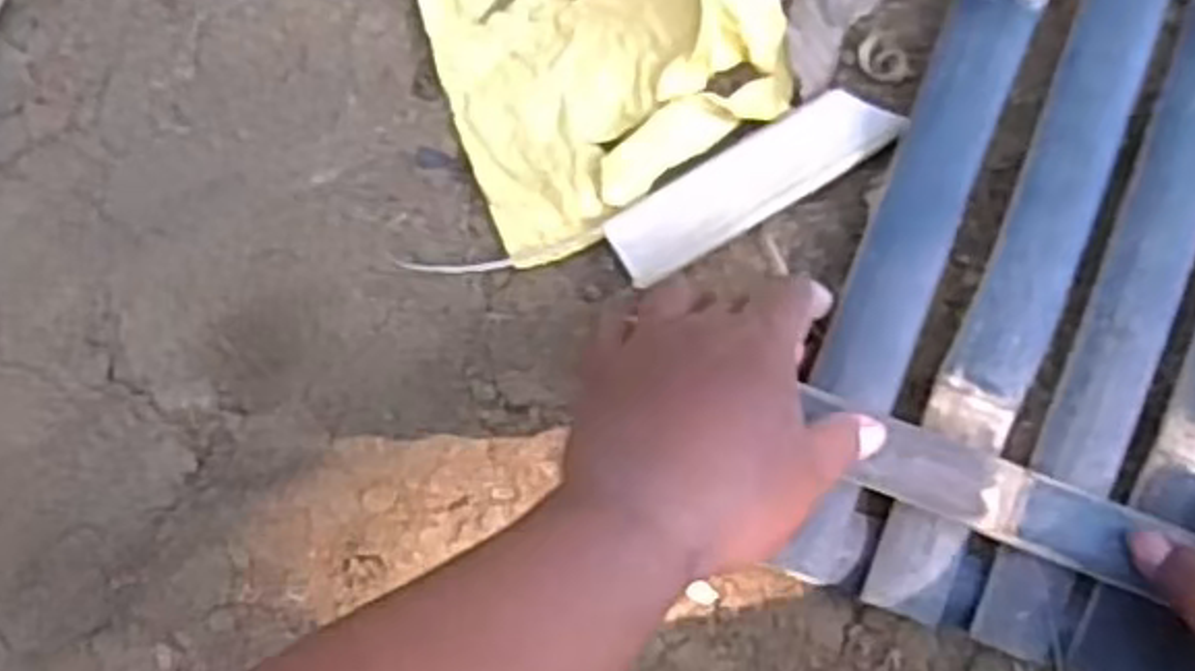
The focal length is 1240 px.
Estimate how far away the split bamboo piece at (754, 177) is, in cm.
52.5
